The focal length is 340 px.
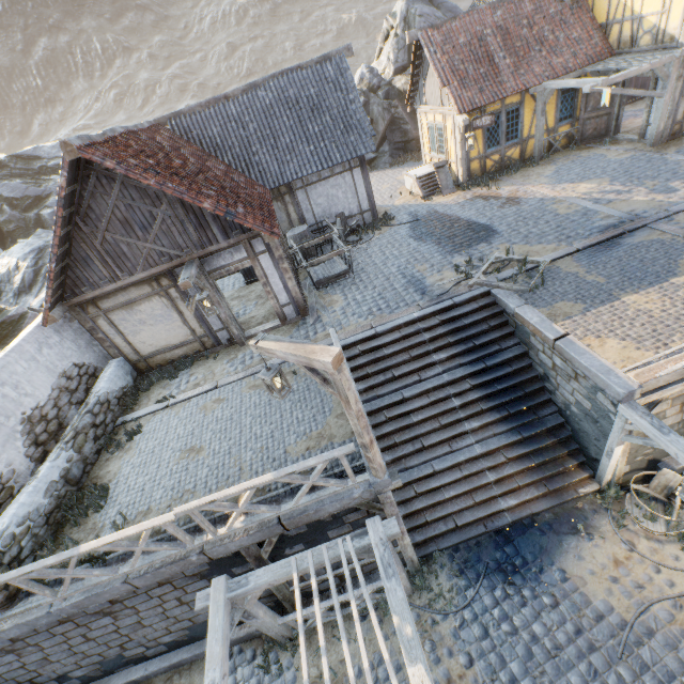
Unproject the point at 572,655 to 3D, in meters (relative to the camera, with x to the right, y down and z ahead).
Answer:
(4.09, 5.57, 6.07)

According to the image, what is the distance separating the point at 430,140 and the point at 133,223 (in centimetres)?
1447

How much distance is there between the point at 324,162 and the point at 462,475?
11.3 m

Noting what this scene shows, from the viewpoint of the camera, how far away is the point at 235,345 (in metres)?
10.8

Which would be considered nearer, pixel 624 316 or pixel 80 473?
pixel 624 316

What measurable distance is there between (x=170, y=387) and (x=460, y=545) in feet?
28.6

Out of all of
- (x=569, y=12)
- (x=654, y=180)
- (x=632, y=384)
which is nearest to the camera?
(x=632, y=384)

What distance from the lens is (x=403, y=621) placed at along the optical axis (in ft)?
15.3

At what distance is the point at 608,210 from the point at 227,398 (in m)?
12.7

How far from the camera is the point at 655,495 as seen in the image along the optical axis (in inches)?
276

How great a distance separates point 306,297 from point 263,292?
2.20 meters

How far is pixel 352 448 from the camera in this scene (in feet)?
17.6

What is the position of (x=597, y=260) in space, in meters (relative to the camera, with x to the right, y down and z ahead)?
(6.71, -2.14, 8.97)

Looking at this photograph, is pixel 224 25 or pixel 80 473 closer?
pixel 80 473

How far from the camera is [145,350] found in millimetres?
10281

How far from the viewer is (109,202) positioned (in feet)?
25.4

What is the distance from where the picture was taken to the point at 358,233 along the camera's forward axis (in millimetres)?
14805

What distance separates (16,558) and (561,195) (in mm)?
17711

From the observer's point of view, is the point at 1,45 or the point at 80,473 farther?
the point at 1,45

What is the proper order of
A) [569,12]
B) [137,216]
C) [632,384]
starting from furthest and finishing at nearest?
[569,12] → [137,216] → [632,384]

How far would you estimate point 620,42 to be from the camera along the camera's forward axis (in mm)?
13023

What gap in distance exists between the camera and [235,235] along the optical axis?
28.5 feet

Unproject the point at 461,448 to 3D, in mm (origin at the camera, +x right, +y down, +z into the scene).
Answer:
(2905, 2592, 8336)
